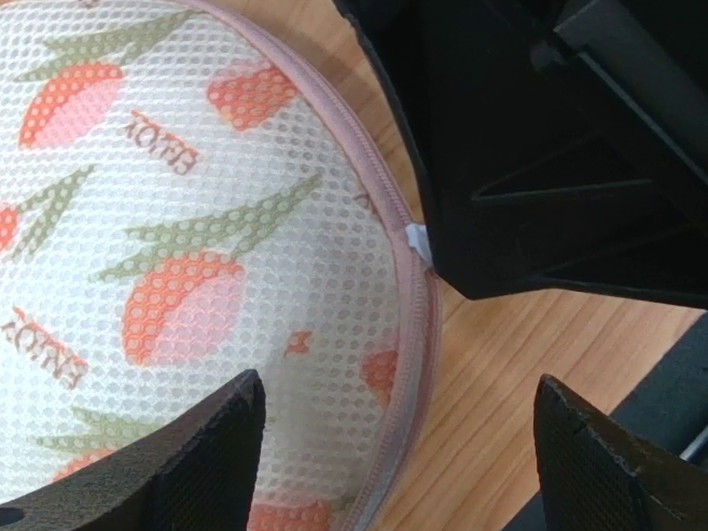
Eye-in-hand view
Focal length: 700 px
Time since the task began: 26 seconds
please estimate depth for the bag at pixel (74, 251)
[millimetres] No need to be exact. 164 mm.
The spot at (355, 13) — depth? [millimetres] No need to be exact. 88 mm.
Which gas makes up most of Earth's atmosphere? Nitrogen
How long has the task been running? The task has been running for 26 seconds.
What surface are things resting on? A wood-grain surface
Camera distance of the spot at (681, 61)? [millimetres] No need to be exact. 53 mm.
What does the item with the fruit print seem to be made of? Mesh fabric
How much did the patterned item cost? I can't tell its price from the photo.
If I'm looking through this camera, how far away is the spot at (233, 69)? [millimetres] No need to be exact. 172 mm.
